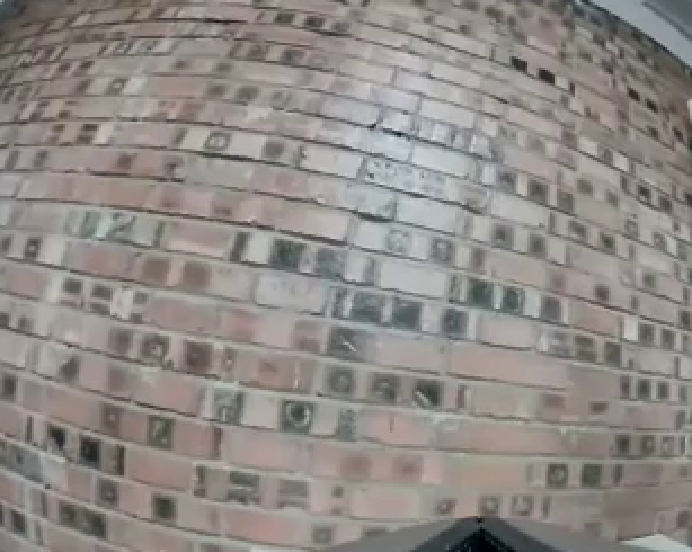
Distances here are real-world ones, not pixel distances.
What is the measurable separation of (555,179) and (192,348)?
742 mm

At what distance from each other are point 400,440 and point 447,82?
0.72 m

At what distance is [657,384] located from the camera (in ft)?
1.57

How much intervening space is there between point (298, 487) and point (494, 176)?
2.130 feet

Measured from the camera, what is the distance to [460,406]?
1.638 feet

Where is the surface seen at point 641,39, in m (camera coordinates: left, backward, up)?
(-0.914, -0.807, 0.919)

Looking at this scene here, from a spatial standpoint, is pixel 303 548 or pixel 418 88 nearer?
pixel 303 548

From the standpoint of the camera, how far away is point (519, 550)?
60 mm

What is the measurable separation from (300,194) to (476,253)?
0.32 m

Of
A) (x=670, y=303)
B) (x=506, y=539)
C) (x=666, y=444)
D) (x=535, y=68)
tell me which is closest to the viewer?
(x=506, y=539)

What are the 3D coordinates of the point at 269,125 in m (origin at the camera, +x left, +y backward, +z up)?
(0.152, -0.664, 0.279)

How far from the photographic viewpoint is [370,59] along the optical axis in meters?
0.71

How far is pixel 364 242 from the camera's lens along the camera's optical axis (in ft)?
1.93

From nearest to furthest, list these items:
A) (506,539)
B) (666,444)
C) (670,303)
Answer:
(506,539) < (666,444) < (670,303)

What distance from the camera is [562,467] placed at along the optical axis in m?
0.45

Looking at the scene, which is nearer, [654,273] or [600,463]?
[600,463]

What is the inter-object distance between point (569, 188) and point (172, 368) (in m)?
0.81

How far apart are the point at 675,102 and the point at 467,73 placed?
750 millimetres

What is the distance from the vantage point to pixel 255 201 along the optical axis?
617 millimetres

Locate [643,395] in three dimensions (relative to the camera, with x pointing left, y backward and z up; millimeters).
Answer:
(-583, -474, -231)

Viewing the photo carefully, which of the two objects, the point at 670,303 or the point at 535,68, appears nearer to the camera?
the point at 670,303

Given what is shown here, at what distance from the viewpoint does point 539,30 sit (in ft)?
2.53

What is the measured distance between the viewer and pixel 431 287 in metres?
0.56
